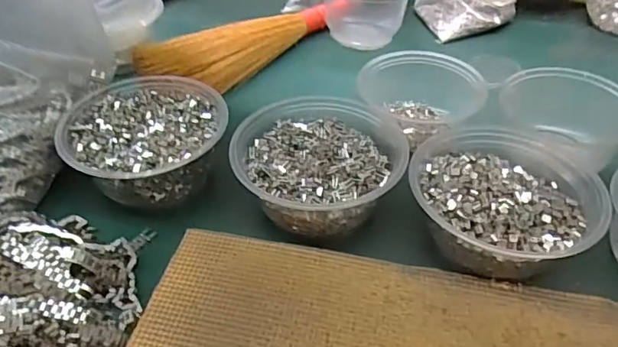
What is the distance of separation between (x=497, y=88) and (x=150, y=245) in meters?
0.32

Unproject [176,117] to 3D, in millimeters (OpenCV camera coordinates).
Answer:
(-116, -49, 461)

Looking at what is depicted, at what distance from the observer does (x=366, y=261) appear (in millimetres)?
395

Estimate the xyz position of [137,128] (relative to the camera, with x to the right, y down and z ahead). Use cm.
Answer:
(-14.8, -3.9, 45.3)

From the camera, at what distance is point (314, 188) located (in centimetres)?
39.0

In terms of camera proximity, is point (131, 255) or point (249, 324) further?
point (131, 255)

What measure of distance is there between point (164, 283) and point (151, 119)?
0.506 ft

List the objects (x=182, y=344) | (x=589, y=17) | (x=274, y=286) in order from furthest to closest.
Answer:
(x=589, y=17)
(x=274, y=286)
(x=182, y=344)

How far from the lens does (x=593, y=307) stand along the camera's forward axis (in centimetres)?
36.0

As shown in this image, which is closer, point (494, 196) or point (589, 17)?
point (494, 196)

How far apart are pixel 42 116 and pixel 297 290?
255 millimetres

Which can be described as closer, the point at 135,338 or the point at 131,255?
the point at 135,338

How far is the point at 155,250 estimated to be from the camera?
0.42m

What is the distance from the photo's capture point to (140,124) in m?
0.46

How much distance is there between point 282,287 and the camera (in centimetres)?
37.4

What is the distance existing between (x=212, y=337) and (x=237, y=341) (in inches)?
0.67

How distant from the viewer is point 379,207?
43.9 centimetres

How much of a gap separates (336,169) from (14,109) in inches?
10.27

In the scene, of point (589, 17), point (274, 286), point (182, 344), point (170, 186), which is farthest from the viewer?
point (589, 17)

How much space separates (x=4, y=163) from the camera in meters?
0.41

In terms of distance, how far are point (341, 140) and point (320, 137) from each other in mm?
18

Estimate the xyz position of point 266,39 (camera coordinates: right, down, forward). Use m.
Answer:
(-0.047, -0.150, 0.586)

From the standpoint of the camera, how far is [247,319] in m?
0.35
